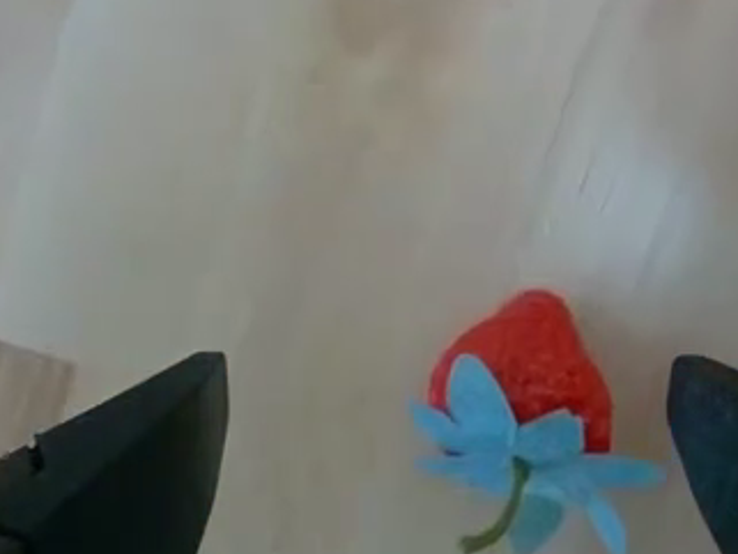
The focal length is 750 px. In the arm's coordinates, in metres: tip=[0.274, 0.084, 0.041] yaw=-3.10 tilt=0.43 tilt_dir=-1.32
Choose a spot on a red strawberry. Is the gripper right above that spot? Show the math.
Red strawberry: pixel (523, 341)
Going straight down, the gripper lands at: (454, 371)
Error right in the image ≈ 0.013 m
Error up in the image ≈ 0.005 m
Image right, in the arm's axes = (cos(yaw), sin(yaw)) = (cos(-3.10), sin(-3.10)) = (-0.999, -0.042)
Image up, in the arm's axes = (-sin(yaw), cos(yaw)) = (0.042, -0.999)
Move = error right × image right + error up × image up = 0.013 × (-0.999, -0.042) + 0.005 × (0.042, -0.999) = (-0.013, -0.006) m
Target = tip + move = (0.274, 0.084) + (-0.013, -0.006) = (0.261, 0.078) m
Length of the move = √((-0.013)² + (-0.006)²) = 0.014 m
Lined up (within 0.02 m)? 0.014 < 0.02, so yes
